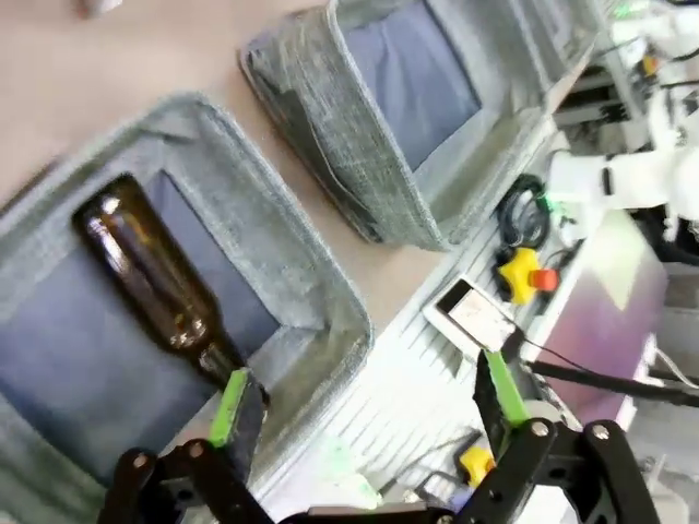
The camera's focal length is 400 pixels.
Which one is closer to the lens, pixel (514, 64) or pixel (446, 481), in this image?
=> The closer one is pixel (514, 64).
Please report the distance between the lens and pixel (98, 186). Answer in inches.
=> 9.1 inches, roughly.
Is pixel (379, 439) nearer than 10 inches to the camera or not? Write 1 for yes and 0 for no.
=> 0
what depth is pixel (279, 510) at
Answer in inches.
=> Pixel (279, 510) sits about 18.3 inches away.
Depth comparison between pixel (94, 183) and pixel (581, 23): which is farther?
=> Pixel (581, 23) is the farther one.
